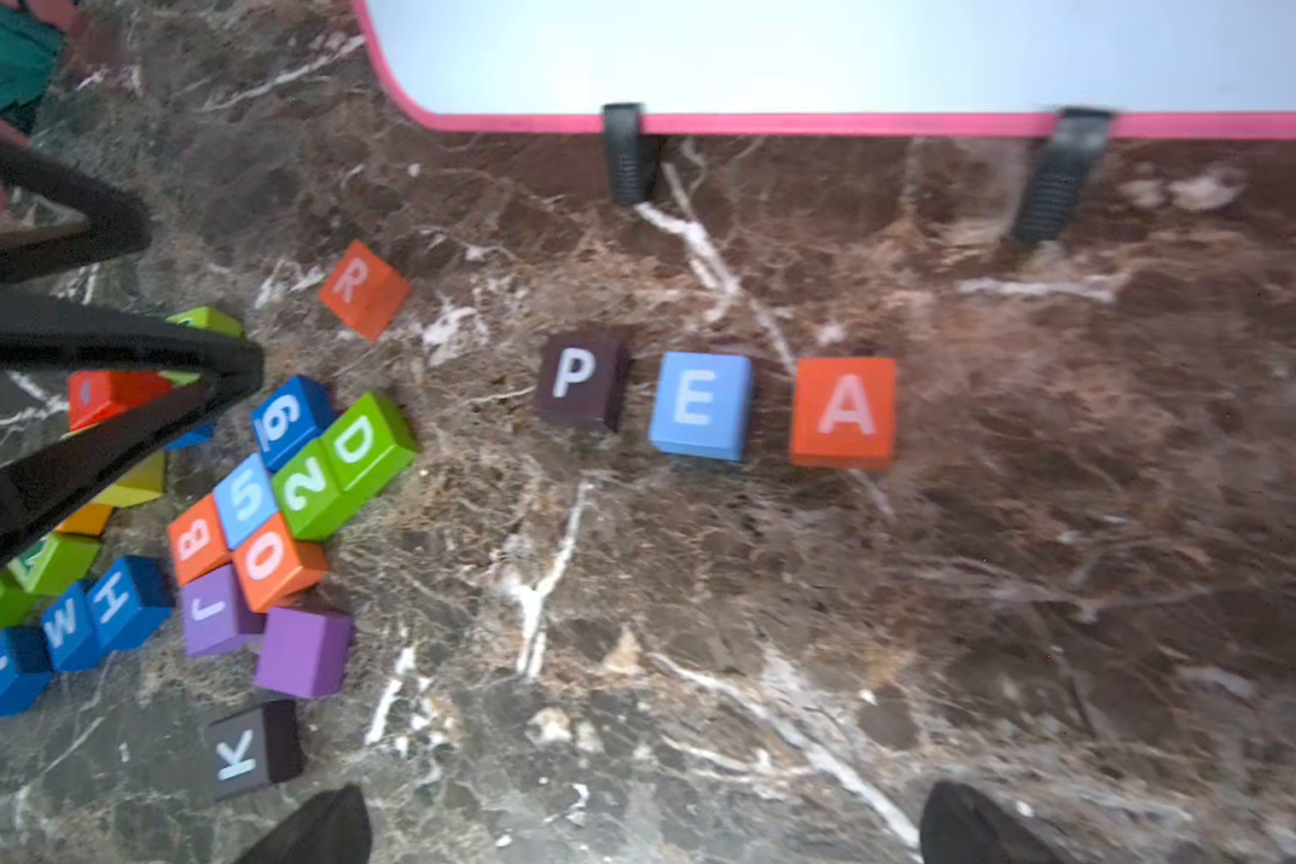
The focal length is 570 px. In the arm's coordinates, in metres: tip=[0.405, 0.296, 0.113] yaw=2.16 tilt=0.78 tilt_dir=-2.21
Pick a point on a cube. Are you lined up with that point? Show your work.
Cube: at (584, 361)
Where the gripper would land if lowered straight down: (734, 743)
Error right in the picture ~ -0.046 m
Error up in the picture ~ 0.122 m
Picture right, in the arm's axes = (cos(yaw), sin(yaw)) = (cos(2.16), sin(2.16)) = (-0.556, 0.831)
Picture up, in the arm's axes = (-sin(yaw), cos(yaw)) = (-0.831, -0.556)
Move = error right * picture right + error up * picture up = -0.046 * (-0.556, 0.831) + 0.122 * (-0.831, -0.556) = (-0.076, -0.106) m
New position = tip + move = (0.405, 0.296) + (-0.076, -0.106) = (0.329, 0.190) m
Length of the move = sqrt((-0.076)**2 + (-0.106)**2) = 0.130 m
Lined up (within 0.02 m)? 0.130 >= 0.02, so no
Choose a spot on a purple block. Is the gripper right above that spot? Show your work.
Purple block: at (305, 645)
Where the gripper would land if lowered straight down: (734, 743)
Error right in the picture ~ -0.165 m
Error up in the picture ~ 0.028 m
Picture right, in the arm's axes = (cos(yaw), sin(yaw)) = (cos(2.16), sin(2.16)) = (-0.556, 0.831)
Picture up, in the arm's axes = (-sin(yaw), cos(yaw)) = (-0.831, -0.556)
Move = error right * picture right + error up * picture up = -0.165 * (-0.556, 0.831) + 0.028 * (-0.831, -0.556) = (0.068, -0.153) m
New position = tip + move = (0.405, 0.296) + (0.068, -0.153) = (0.473, 0.143) m
Length of the move = sqrt(0.068**2 + (-0.153)**2) = 0.167 m
Lined up (within 0.02 m)? 0.167 >= 0.02, so no
